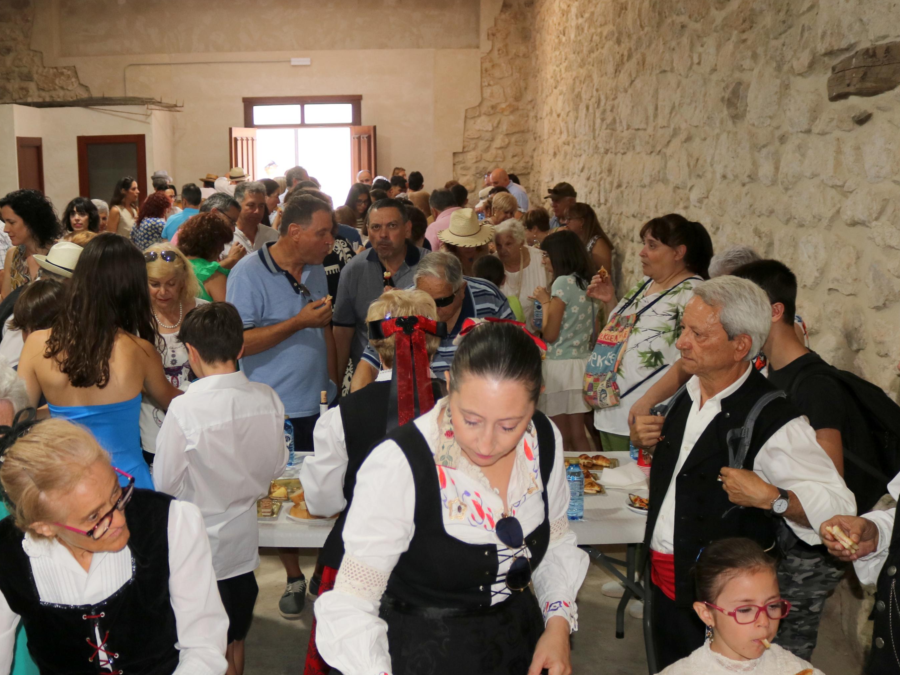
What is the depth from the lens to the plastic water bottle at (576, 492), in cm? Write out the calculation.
Edges: (575, 463), (576, 520)
Real span across the view ≈ 18.9 cm
Span in pixels = √((576 - 575)² + (520 - 463)²) = 57 px
Focal length ≈ 920 px
Depth = focal length · real span / span in pixels = 920 · 18.9 / 57 = 305.1 cm
